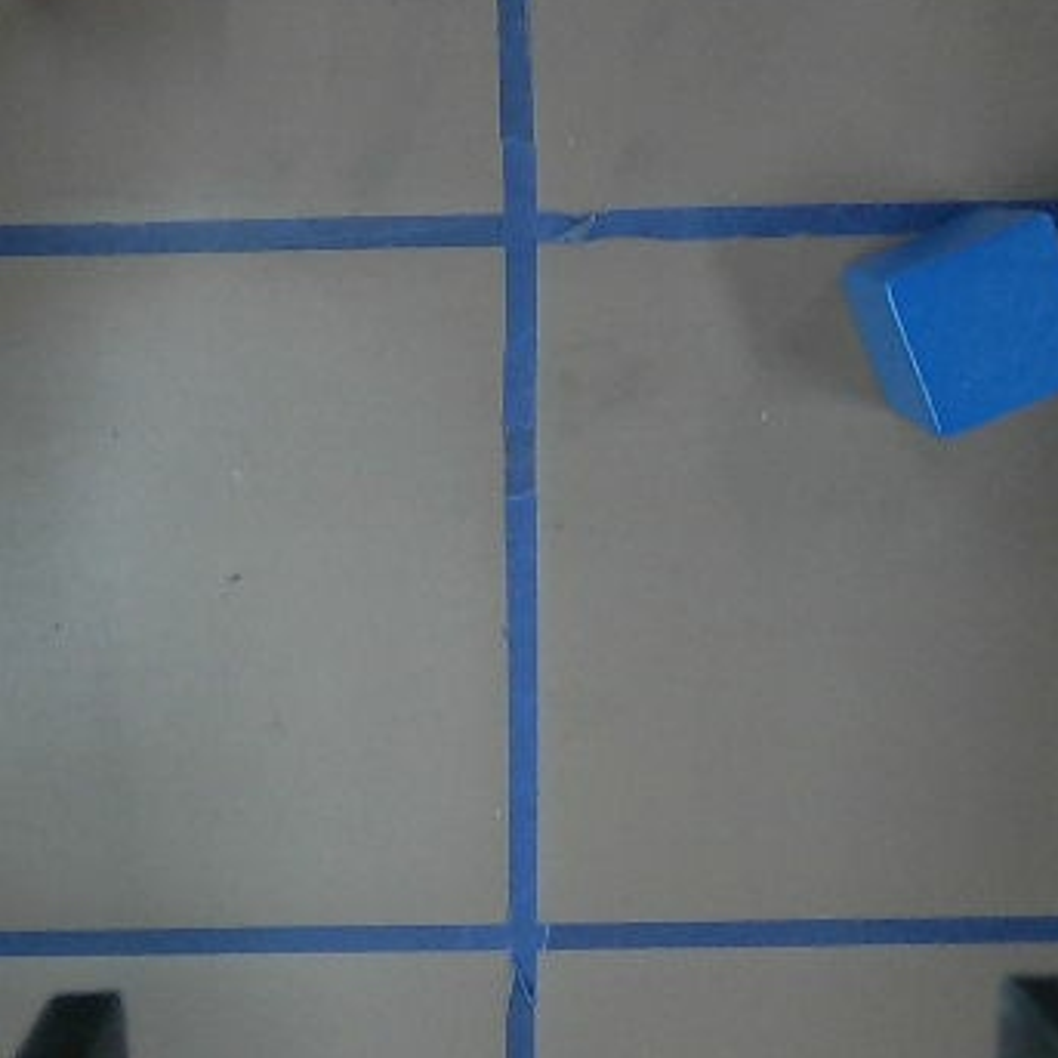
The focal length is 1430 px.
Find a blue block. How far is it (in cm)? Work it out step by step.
Location: (967, 313)
Endpoints: (937, 230), (1010, 410)
Span in pixels = √((1010 - 937)² + (410 - 230)²) = 194 px
Real span ≈ 5.7 cm
Depth = focal length × real span / span in pixels = 1430 × 5.7 / 194 = 42.0 cm
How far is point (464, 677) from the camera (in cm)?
47.4
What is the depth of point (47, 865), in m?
0.49
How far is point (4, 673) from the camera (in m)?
0.48
